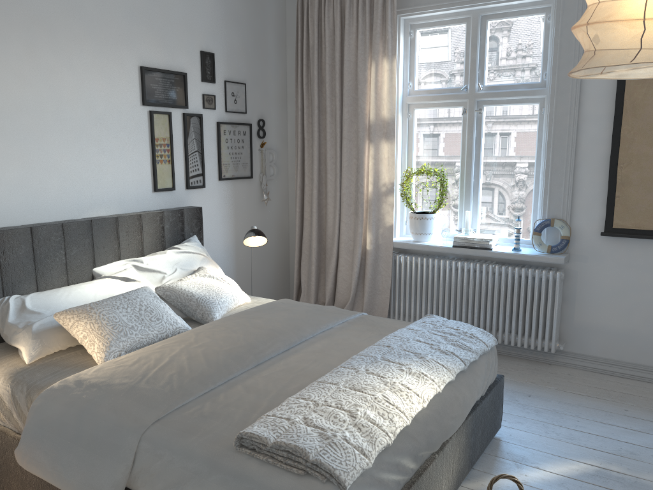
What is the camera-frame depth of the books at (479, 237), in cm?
393.3
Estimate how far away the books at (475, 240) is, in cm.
393.9
